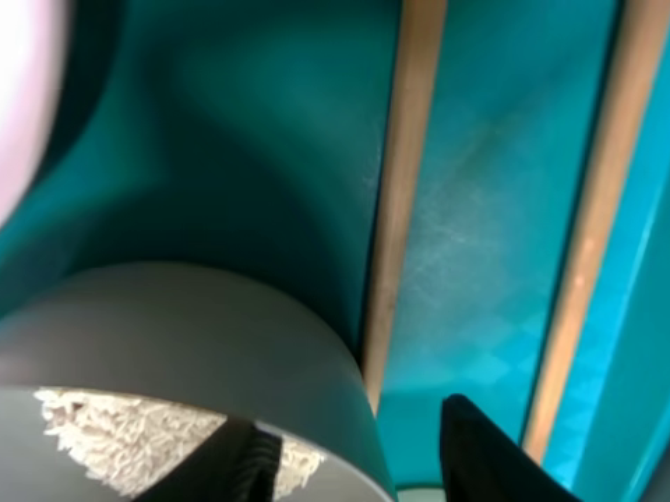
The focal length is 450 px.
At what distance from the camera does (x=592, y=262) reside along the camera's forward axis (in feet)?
0.353

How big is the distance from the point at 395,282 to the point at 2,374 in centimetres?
8.2

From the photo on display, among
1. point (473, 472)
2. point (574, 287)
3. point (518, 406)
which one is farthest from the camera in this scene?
point (518, 406)

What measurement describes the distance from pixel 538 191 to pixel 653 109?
0.089 feet

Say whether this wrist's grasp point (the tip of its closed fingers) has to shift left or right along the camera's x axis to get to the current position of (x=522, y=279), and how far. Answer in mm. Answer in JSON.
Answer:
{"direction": "right", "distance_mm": 44}

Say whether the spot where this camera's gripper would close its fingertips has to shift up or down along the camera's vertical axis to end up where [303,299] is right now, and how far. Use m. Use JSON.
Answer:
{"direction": "up", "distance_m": 0.021}

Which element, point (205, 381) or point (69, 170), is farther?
point (69, 170)

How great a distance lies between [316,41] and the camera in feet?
0.280

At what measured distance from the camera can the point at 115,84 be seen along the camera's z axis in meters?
0.094

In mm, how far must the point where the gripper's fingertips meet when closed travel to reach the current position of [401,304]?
36

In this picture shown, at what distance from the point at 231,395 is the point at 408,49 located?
70 millimetres

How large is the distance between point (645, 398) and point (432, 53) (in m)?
0.117

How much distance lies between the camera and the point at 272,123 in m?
0.096

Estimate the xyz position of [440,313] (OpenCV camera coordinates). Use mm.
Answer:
(29, 17, 124)

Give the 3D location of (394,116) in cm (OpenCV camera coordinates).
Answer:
(1.2, -2.7, 9.1)

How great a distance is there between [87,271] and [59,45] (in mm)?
58

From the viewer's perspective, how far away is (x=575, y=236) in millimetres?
105

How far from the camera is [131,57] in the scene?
3.58 inches

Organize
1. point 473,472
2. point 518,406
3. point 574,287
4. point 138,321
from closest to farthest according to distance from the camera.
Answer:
point 473,472 → point 138,321 → point 574,287 → point 518,406

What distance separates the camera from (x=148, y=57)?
9.1cm

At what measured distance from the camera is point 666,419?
0.410 ft

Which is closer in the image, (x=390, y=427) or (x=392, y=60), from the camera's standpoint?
(x=392, y=60)

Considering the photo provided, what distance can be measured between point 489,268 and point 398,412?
0.218 ft

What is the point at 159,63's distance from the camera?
0.091 m

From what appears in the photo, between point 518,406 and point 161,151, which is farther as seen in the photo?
point 518,406

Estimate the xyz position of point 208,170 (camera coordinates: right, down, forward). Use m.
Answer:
(-0.028, -0.018, 0.105)

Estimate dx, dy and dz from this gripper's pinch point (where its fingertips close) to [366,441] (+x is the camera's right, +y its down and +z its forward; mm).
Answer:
(2, 6, 1)
